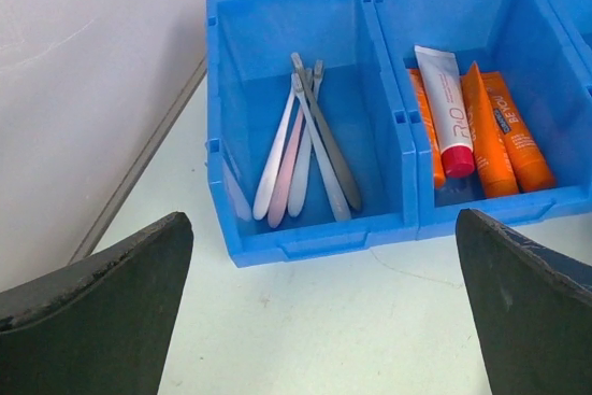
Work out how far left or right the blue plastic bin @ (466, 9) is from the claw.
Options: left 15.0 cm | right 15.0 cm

right 15.0 cm

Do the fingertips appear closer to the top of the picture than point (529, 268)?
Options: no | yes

yes

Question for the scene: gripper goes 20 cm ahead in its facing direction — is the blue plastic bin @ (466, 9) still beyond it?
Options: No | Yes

Yes

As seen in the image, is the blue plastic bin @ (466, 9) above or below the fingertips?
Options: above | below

above

